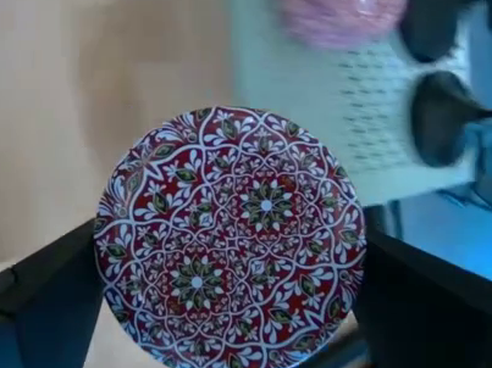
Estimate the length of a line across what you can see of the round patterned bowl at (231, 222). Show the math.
Real size ~ 5.9 cm
Edge pixels: (95, 243), (364, 243)
Size in the image = 364 - 95 = 269 px
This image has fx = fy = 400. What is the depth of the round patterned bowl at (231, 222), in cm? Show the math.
Distance = focal length * real size / size in the image = 400 * 5.9 / 269 = 8.8 cm
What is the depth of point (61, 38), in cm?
28.9
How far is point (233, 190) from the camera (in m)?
0.090
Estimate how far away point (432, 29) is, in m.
0.268
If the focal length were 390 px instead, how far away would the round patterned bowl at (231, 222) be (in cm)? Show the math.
Distance = focal length * real size / size in the image = 390 * 5.9 / 269 = 8.6 cm
